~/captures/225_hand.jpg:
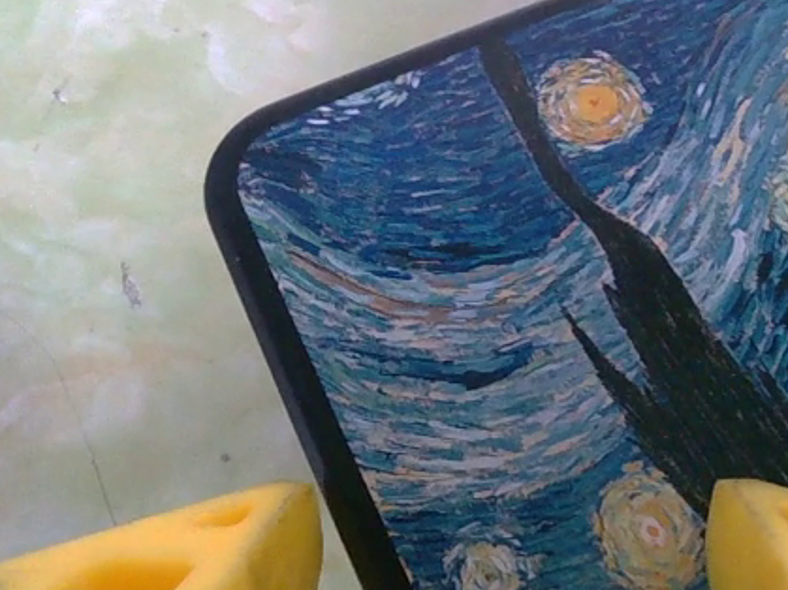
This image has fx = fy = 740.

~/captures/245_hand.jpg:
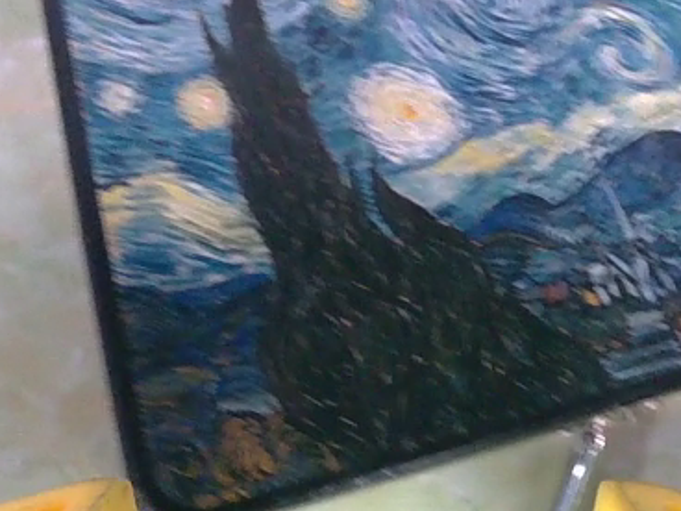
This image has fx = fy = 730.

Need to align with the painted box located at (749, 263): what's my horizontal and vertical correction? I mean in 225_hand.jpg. right 3.5 cm; up 1.6 cm
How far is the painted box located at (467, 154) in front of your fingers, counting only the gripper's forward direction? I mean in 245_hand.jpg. about 11.6 cm
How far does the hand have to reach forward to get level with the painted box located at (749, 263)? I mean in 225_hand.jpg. about 2.7 cm
